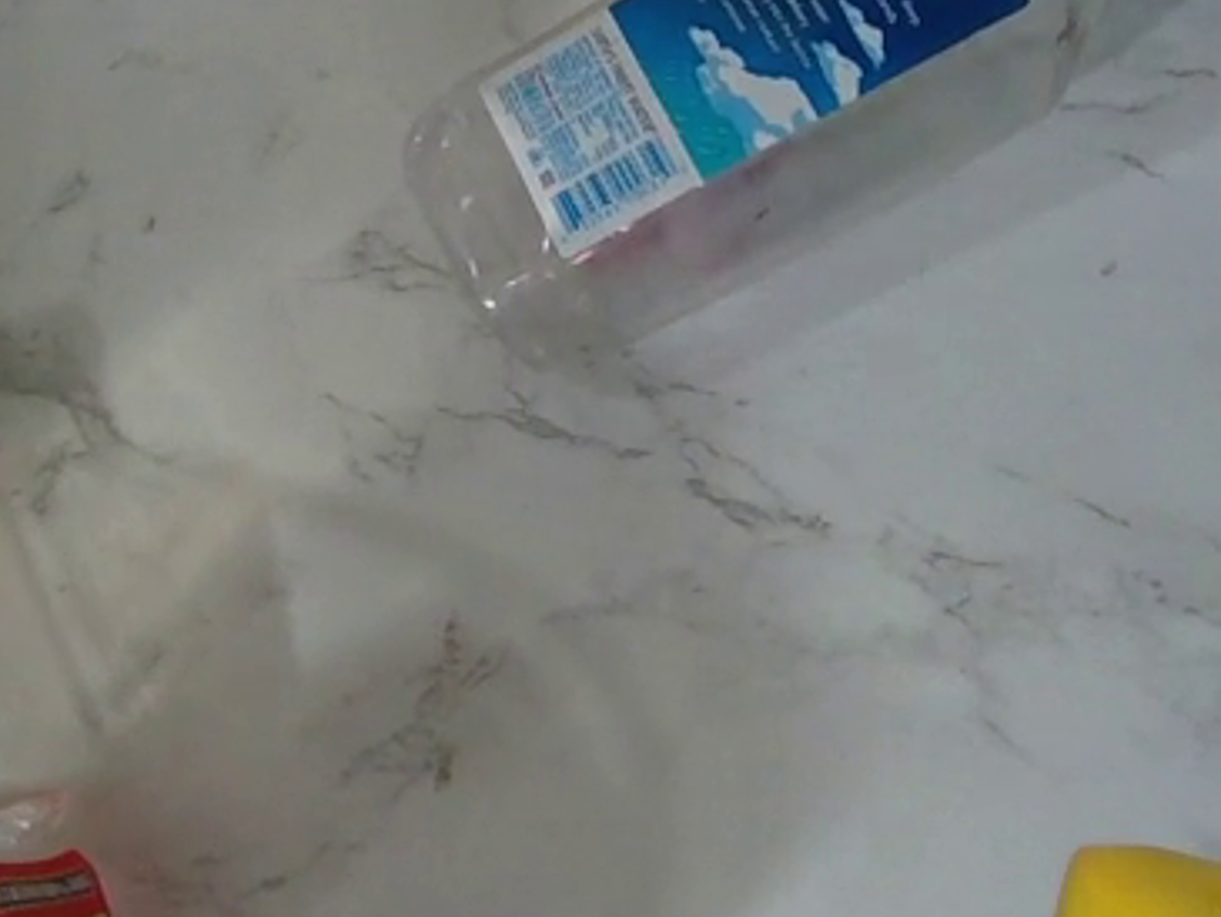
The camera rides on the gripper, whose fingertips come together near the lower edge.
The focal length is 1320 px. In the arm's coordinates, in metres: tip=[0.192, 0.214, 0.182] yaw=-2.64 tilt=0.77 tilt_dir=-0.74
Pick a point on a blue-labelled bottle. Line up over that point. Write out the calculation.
Blue-labelled bottle: pixel (827, 25)
Where the gripper would land: (774, 842)
Error right in the image ≈ 0.023 m
Error up in the image ≈ 0.136 m
Image right, in the arm's axes = (cos(yaw), sin(yaw)) = (cos(-2.64), sin(-2.64)) = (-0.877, -0.481)
Image up, in the arm's axes = (-sin(yaw), cos(yaw)) = (0.481, -0.877)
Move = error right * image right + error up * image up = 0.023 * (-0.877, -0.481) + 0.136 * (0.481, -0.877) = (0.045, -0.130) m
New position = tip + move = (0.192, 0.214) + (0.045, -0.130) = (0.237, 0.084) m
Length of the move = sqrt(0.045^2 + (-0.130)^2) = 0.138 m
Lined up already (within 0.02 m)? 0.138 >= 0.02, so no
